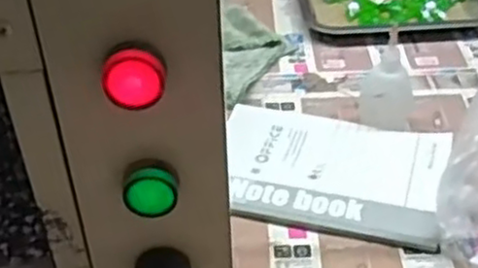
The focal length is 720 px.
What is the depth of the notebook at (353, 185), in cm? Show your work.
Edge pixels: (227, 163), (437, 191)
True span ≈ 17.8 cm
Span in pixels = √((437 − 227)² + (191 − 163)²) = 212 px
Depth = focal length × true span ÷ span in pixels = 720 × 17.8 ÷ 212 = 60.5 cm
